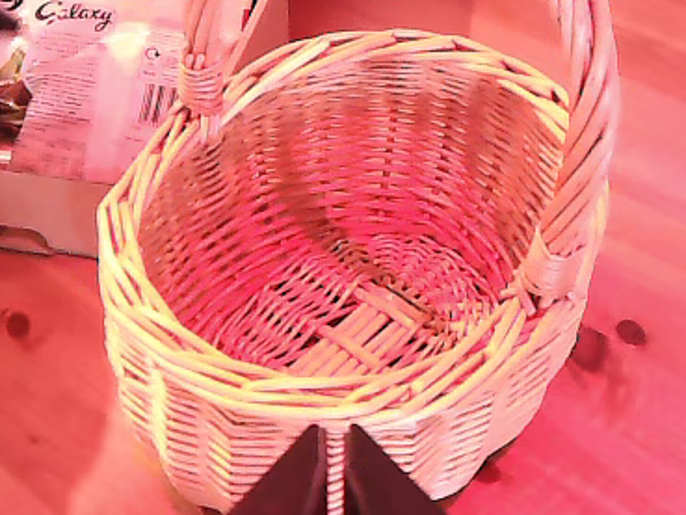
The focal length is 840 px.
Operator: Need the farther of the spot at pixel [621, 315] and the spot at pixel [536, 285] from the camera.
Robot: The spot at pixel [621, 315]
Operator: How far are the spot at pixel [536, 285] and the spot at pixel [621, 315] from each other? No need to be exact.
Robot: 17 cm
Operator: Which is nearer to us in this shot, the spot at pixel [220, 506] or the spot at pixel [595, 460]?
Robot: The spot at pixel [220, 506]
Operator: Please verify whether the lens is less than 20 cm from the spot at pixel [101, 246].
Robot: No
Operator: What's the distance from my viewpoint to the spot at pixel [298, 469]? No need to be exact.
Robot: 11 cm
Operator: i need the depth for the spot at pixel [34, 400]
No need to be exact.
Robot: 40 cm
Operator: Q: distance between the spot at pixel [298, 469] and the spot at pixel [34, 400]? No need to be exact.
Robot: 33 cm
